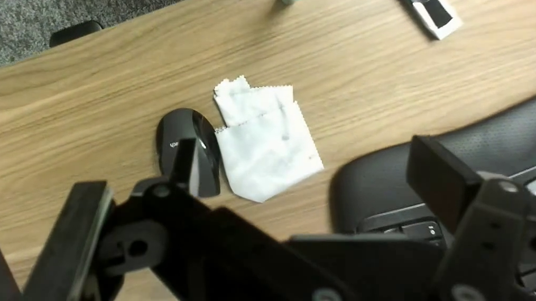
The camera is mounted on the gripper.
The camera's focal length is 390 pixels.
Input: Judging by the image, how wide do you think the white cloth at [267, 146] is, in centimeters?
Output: Roughly 10.6 centimeters
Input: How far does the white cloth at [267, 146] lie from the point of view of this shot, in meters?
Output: Roughly 0.446 meters
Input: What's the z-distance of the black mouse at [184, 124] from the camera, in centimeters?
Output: Roughly 42.4 centimeters
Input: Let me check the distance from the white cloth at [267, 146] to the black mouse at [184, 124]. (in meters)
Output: Roughly 0.098 meters
